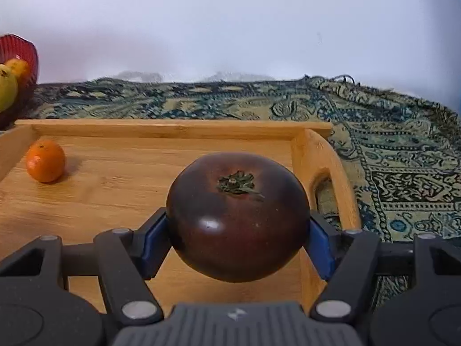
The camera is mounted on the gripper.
- Is the dark purple tomato-like fruit at [238, 211] too wide for the jaws at an opening of 4cm?
= Yes.
- Relative to the orange at [44, 158], is the dark purple tomato-like fruit at [238, 211] on the left or the right in the image?
= right
- Is the dark purple tomato-like fruit at [238, 211] at a smaller or larger distance from the camera than the orange at [44, 158]? Say closer or farther.
= closer
